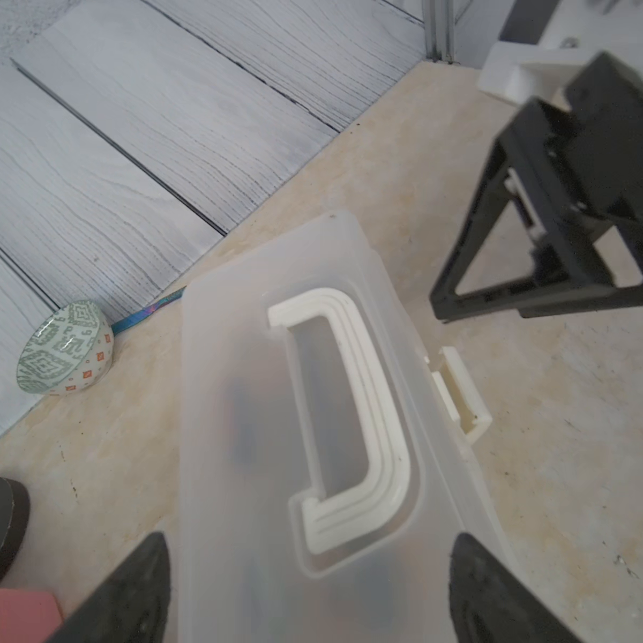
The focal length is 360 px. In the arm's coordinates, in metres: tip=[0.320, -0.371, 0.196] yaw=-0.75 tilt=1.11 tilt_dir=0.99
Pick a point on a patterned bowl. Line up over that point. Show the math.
Patterned bowl: at (66, 356)
Where the gripper would land: (384, 581)
Error right in the picture ≈ -0.320 m
Error up in the picture ≈ 0.204 m
Picture right, in the arm's axes = (cos(yaw), sin(yaw)) = (cos(-0.75), sin(-0.75)) = (0.732, -0.682)
Picture up, in the arm's axes = (-sin(yaw), cos(yaw)) = (0.682, 0.732)
Move = error right * picture right + error up * picture up = -0.320 * (0.732, -0.682) + 0.204 * (0.682, 0.732) = (-0.095, 0.368) m
Goal = tip + move = (0.320, -0.371) + (-0.095, 0.368) = (0.225, -0.003) m
Distance to move = sqrt((-0.095)^2 + 0.368^2) = 0.380 m
Lined up before the move (within 0.02 m)? 0.380 >= 0.02, so no
